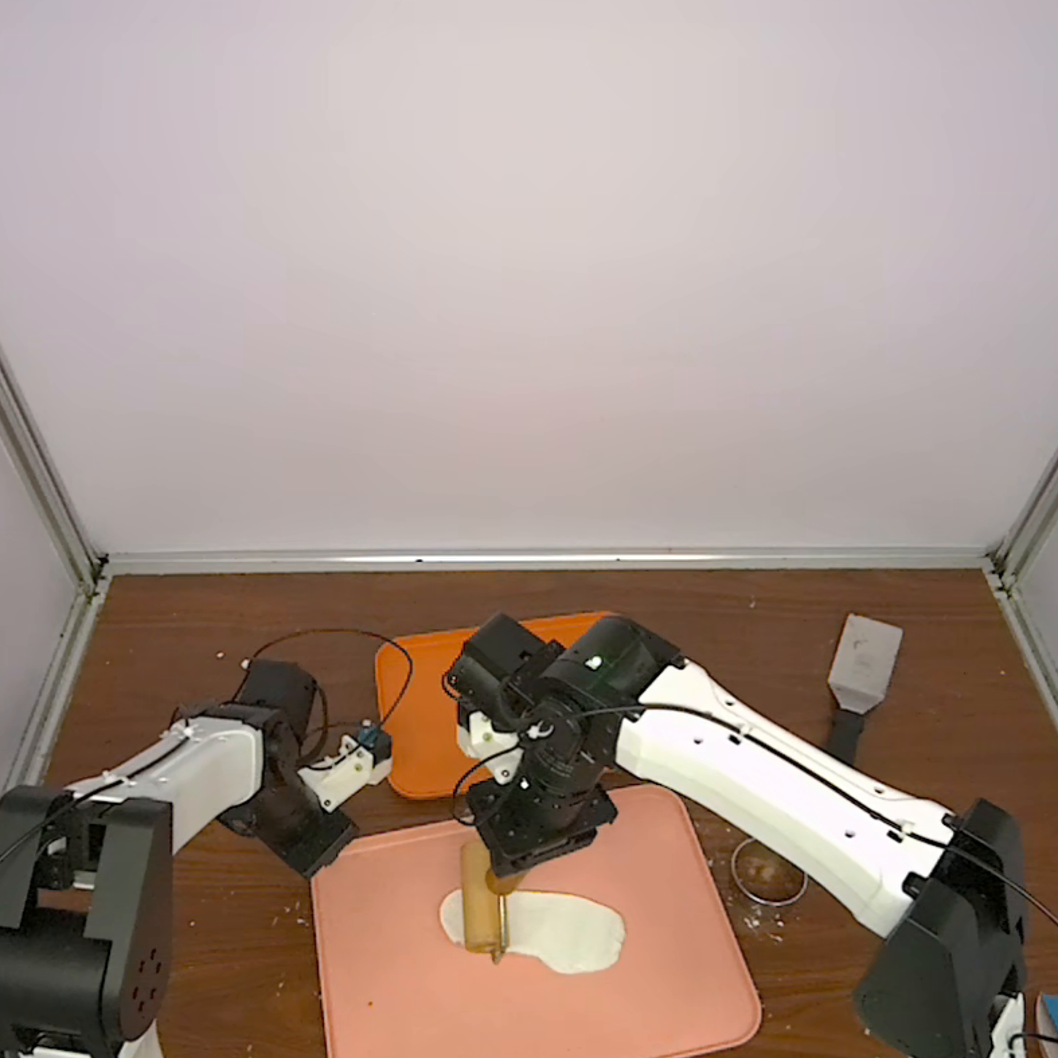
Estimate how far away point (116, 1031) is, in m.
0.503
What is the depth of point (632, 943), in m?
0.903
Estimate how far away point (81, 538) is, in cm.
124.8
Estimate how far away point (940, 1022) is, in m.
0.505
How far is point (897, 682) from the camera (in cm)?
112.2
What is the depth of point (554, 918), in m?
0.916
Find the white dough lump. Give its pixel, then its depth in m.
(578, 937), 0.910 m
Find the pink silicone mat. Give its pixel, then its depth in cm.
(390, 973), 90.1 cm
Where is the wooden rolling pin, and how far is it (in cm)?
(481, 918), 85.8 cm
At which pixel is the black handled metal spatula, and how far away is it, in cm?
(859, 676), 112.4 cm
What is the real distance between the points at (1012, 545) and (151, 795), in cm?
112.0
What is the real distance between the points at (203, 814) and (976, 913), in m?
0.475
